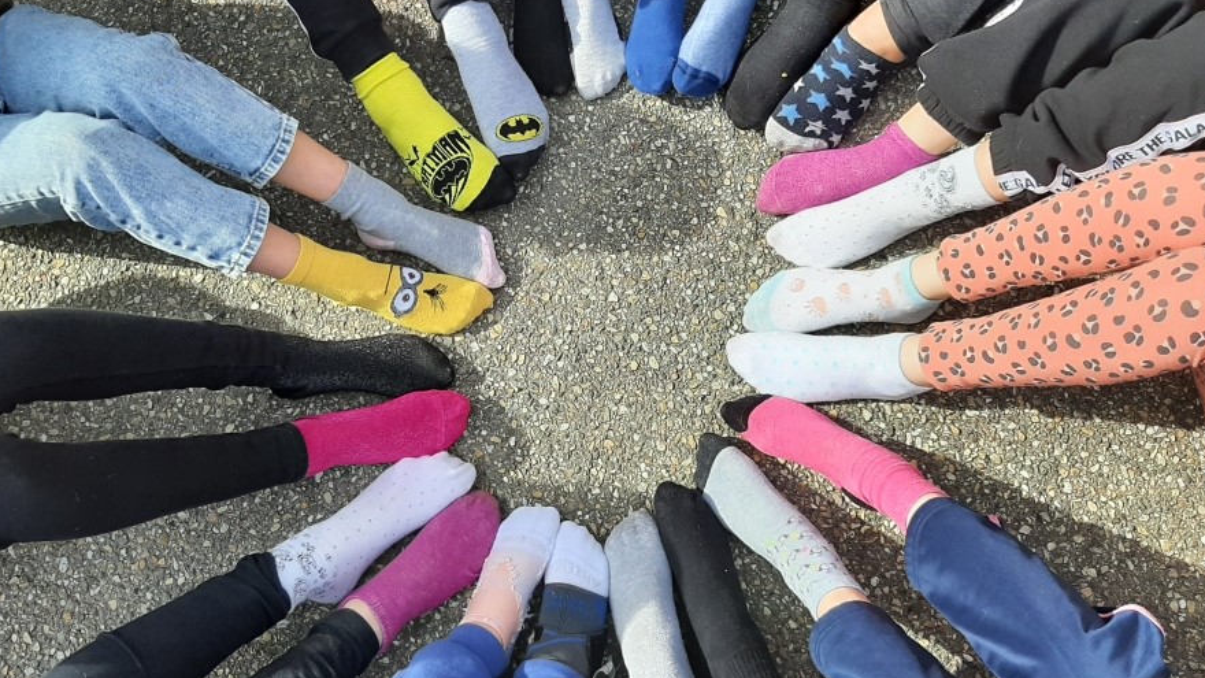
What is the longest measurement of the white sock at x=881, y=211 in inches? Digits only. 8.3
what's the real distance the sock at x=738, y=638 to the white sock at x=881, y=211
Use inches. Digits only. 17.1
